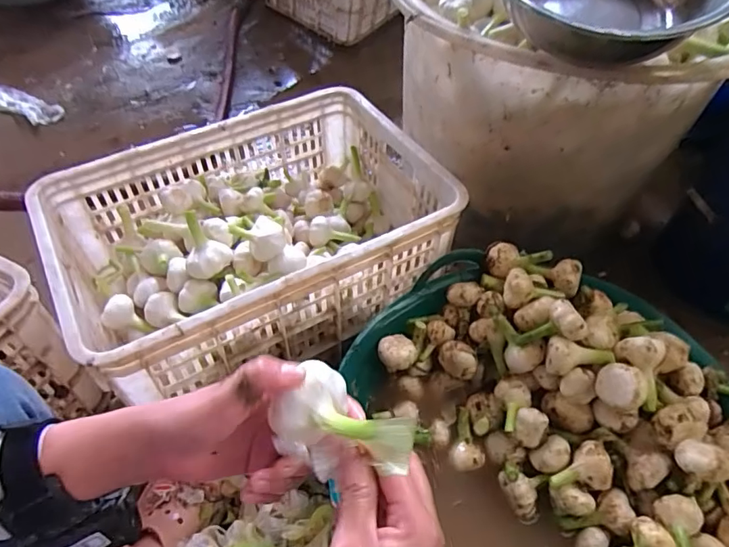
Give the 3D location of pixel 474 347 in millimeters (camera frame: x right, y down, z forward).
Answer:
(154, 103, 695)

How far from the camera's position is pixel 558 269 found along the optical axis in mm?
717

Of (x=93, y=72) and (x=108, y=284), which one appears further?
(x=93, y=72)

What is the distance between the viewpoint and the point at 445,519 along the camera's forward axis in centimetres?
61.5

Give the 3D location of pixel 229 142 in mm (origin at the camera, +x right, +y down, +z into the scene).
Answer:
(-223, -217, 823)

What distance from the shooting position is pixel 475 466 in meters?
0.652

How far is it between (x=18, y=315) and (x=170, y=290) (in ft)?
0.601

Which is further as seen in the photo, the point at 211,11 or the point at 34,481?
the point at 211,11

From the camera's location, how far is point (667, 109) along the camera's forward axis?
718 millimetres

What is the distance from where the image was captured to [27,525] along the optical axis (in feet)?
0.958

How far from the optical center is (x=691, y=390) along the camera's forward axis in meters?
0.637

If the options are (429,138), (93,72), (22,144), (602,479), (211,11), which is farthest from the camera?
(211,11)

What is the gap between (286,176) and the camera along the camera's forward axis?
91.3 cm

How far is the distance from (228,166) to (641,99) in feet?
2.157

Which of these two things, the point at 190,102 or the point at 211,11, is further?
the point at 211,11

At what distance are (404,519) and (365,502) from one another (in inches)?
0.89

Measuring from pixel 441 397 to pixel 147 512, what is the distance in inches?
16.19

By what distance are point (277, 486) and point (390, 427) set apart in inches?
3.31

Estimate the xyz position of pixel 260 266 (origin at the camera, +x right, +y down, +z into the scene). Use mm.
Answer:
(-151, -10, 722)

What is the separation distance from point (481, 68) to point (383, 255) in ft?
1.034

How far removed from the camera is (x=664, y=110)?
715 mm

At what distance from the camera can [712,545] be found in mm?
544

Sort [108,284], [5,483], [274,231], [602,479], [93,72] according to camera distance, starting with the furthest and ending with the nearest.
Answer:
[93,72]
[108,284]
[274,231]
[602,479]
[5,483]
